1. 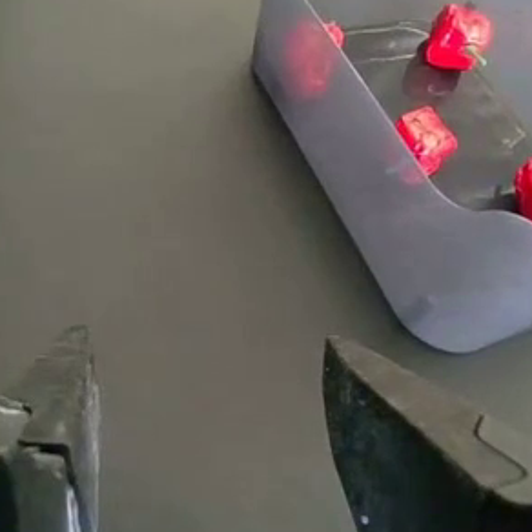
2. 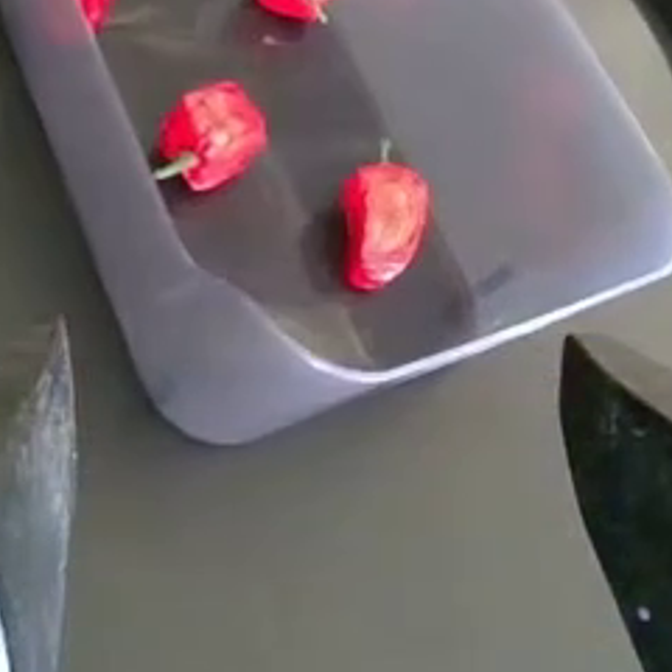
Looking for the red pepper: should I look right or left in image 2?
left

